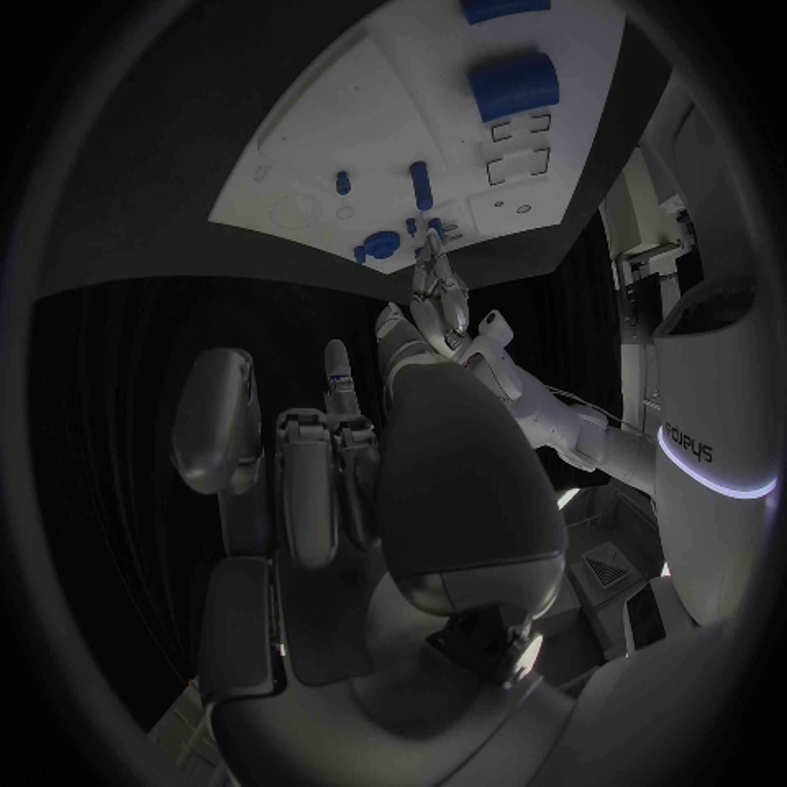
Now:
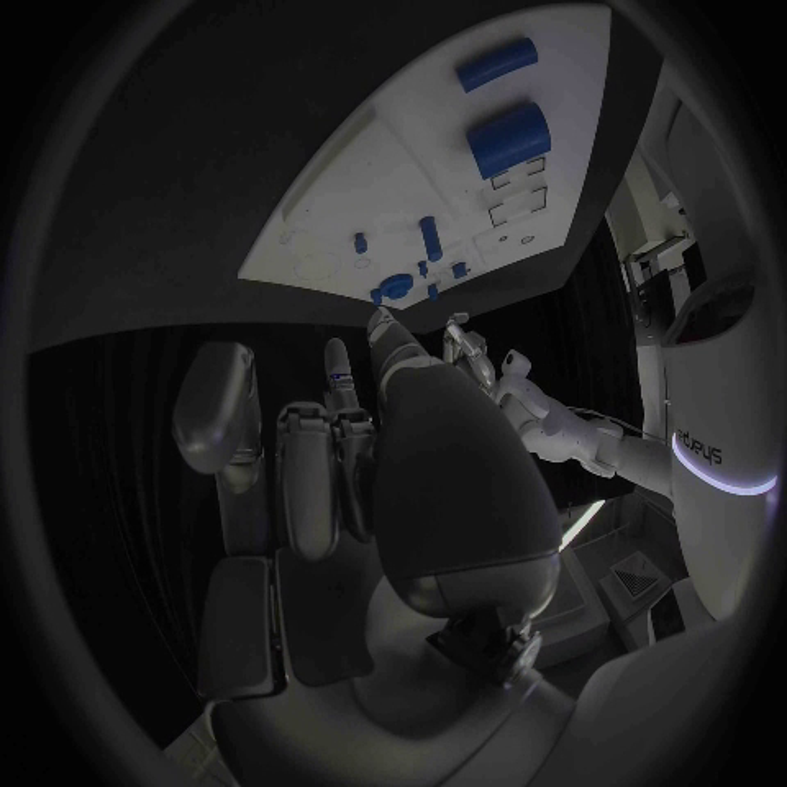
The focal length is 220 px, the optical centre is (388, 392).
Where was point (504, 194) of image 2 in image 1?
[504, 149]
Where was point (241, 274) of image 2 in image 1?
[213, 217]
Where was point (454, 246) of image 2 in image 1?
[447, 205]
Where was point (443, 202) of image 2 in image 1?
[437, 148]
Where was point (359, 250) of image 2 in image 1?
[341, 190]
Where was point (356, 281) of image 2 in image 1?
[338, 234]
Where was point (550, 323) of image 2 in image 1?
[536, 309]
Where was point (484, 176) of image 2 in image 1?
[485, 119]
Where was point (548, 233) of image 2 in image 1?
[545, 207]
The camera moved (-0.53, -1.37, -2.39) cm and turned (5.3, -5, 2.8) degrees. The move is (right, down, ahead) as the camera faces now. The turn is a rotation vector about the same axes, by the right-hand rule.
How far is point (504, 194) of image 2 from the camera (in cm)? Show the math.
Match in image 1: (504, 149)
Lens distortion: too large to triangulate
Depth ≈ 17.0 cm
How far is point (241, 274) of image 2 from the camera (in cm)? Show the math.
Match in image 1: (213, 217)
Lens distortion: too large to triangulate
Depth ≈ 22.3 cm
